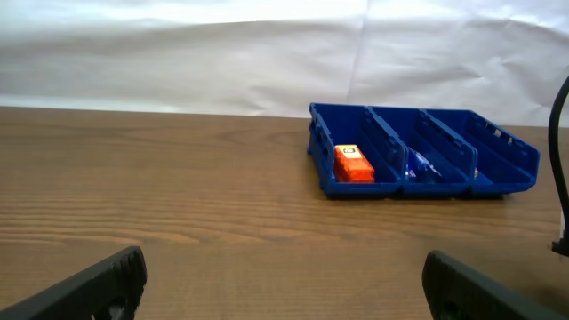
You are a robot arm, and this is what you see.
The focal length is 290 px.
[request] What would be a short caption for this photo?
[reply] Blue bins on a wooden table
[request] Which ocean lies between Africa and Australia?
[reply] The Indian Ocean lies between Africa and Australia.
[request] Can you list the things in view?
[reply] There is a wood-grain tabletop, a row of blue bins with an orange item and some other small items inside, a white backdrop, a black cable and two dark gripper fingers.
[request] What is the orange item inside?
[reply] The orange item is inside the leftmost blue bin.
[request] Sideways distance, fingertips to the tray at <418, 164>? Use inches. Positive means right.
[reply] +7.4
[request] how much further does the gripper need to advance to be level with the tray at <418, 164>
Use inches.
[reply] 12.7
